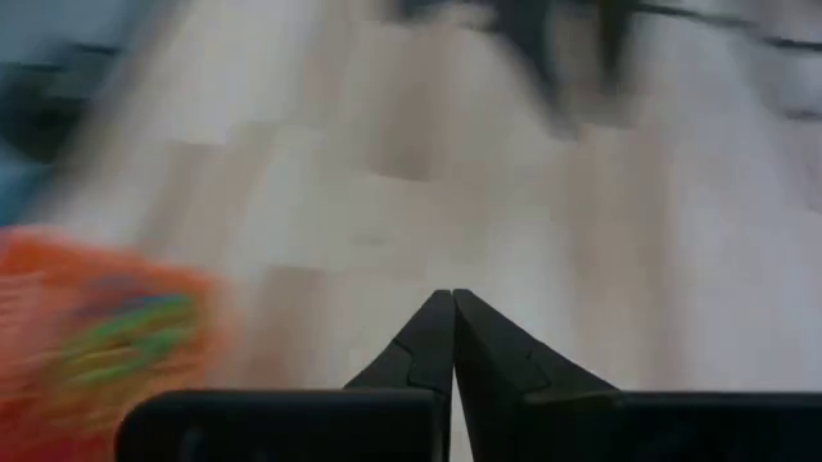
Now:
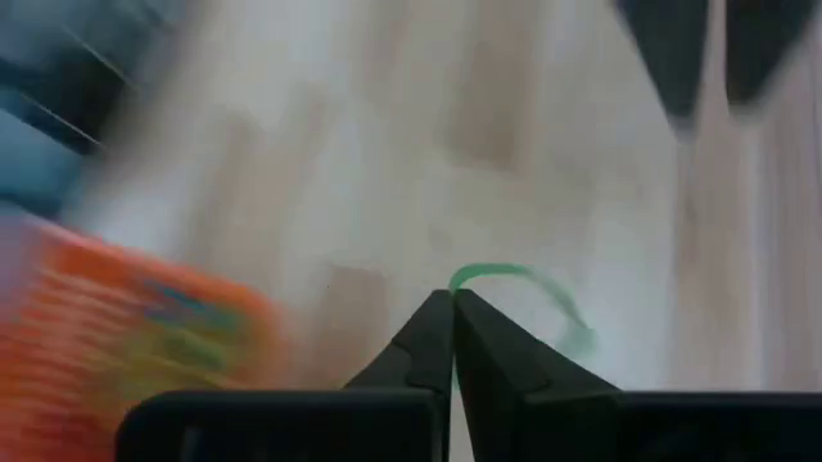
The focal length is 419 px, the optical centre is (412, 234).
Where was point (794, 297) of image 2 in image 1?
[671, 289]
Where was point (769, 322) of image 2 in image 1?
[655, 309]
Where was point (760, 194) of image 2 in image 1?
[643, 213]
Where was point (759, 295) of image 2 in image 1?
[646, 289]
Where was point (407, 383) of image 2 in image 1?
on the gripper
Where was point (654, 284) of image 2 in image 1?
[566, 284]
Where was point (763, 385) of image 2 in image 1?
[652, 358]
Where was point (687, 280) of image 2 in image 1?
[592, 280]
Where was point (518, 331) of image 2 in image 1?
on the gripper
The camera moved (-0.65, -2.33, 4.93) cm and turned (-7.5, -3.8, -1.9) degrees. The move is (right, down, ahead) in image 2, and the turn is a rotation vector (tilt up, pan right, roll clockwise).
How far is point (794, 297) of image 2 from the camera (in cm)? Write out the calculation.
Same point in image 1: (671, 289)
Lens distortion: small
Without the rotation = (671, 289) rotated by (7.5, 3.8, 1.9) degrees = (707, 244)
Shift in x = 707 - 794 = -87 px
Pixels from centre = 707 - 412 = 295 px
Depth = (focal length * move right - pixels from centre * move ahead) / shift = (419 * (-0.65) - 295 * 4.93) / (-87) = (-272.35 - 1454.35) / (-87) = -1726.7 / (-87) = 19.8 cm
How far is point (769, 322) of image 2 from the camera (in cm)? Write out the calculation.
Same point in image 1: (655, 309)
Lens distortion: small
Without the rotation = (655, 309) rotated by (7.5, 3.8, 1.9) degrees = (687, 264)
Shift in x = 687 - 769 = -82 px
Pixels from centre = 687 - 412 = 275 px
Depth = (focal length * move right - pixels from centre * move ahead) / shift = (419 * (-0.65) - 275 * 4.93) / (-82) = (-272.35 - 1355.75) / (-82) = -1628.1 / (-82) = 19.9 cm
